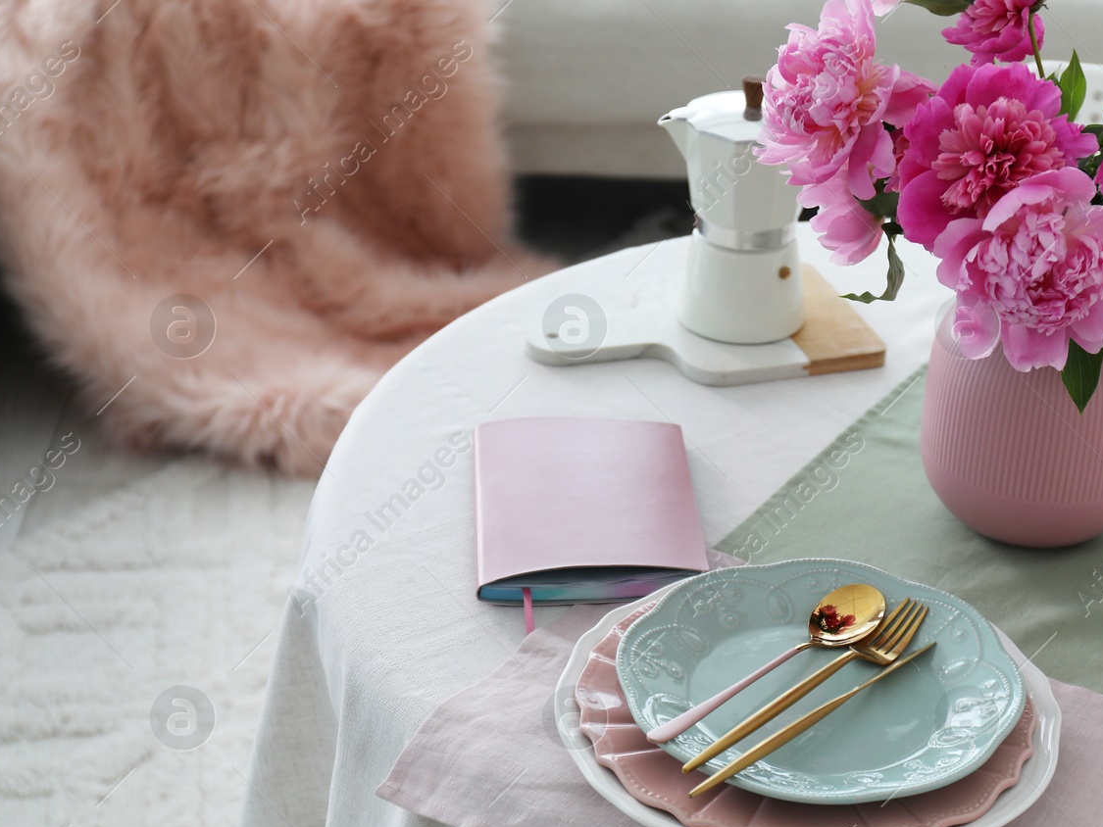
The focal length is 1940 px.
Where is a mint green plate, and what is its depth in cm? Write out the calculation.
Pixel: (858, 732)
Opposite edges: (620, 645), (1015, 720)
Size in pixels = √((1015 − 620)² + (720 − 645)²) = 402 px
Actual size ≈ 23.4 cm
Distance from the camera = focal length × actual size ÷ size in pixels = 1940 × 23.4 ÷ 402 = 112.9 cm
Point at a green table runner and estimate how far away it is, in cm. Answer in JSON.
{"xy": [1004, 580], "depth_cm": 126.6}
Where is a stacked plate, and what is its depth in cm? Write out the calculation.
Pixel: (838, 767)
Opposite edges: (560, 687), (1054, 753)
Size in pixels = √((1054 − 560)² + (753 − 687)²) = 498 px
Actual size ≈ 28.2 cm
Distance from the camera = focal length × actual size ÷ size in pixels = 1940 × 28.2 ÷ 498 = 109.9 cm
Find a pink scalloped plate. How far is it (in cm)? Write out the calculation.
Pixel: (774, 812)
Opposite edges: (582, 731), (980, 815)
Size in pixels = √((980 − 582)² + (815 − 731)²) = 407 px
Actual size ≈ 22.1 cm
Distance from the camera = focal length × actual size ÷ size in pixels = 1940 × 22.1 ÷ 407 = 105.3 cm
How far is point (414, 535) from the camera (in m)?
1.277
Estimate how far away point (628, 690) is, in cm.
110.1
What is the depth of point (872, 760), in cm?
108.1
